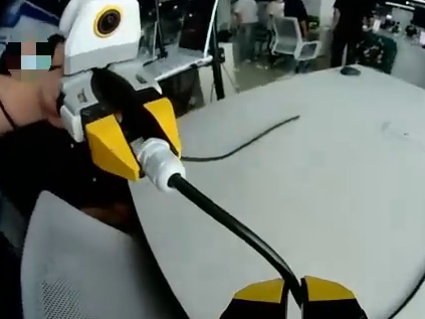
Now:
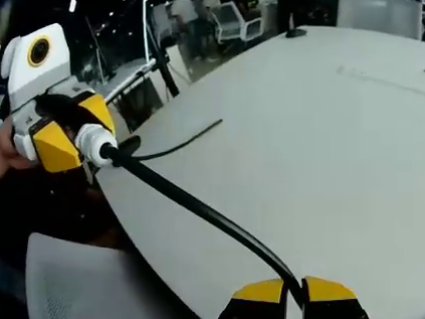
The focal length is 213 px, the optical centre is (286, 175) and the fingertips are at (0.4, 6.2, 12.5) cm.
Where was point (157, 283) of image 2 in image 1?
[160, 281]
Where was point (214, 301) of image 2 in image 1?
[213, 304]
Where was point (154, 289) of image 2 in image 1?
[155, 286]
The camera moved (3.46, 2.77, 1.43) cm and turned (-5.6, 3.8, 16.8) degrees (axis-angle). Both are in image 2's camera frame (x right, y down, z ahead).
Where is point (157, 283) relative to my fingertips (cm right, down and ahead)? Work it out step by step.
In image 1: (160, 281)
Lens distortion: too large to triangulate
Depth by eye ≈ 24.2 cm
Right of the camera ≈ -19.1 cm
Down from the camera ≈ 15.9 cm
Offset = (right, down, depth) - fingertips = (-19.1, 15.9, 24.2) - (0.4, 6.2, 12.5) = (-19.5, 9.7, 11.7) cm
Would the fingertips close on that exact spot? no
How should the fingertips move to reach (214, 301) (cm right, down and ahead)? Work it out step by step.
In image 1: (213, 304)
Lens distortion: too large to triangulate
Depth by eye ≈ 20.0 cm
Right of the camera ≈ -8.1 cm
Down from the camera ≈ 14.2 cm
Offset = (right, down, depth) - fingertips = (-8.1, 14.2, 20.0) - (0.4, 6.2, 12.5) = (-8.5, 8.0, 7.5) cm
Would the fingertips close on that exact spot? no
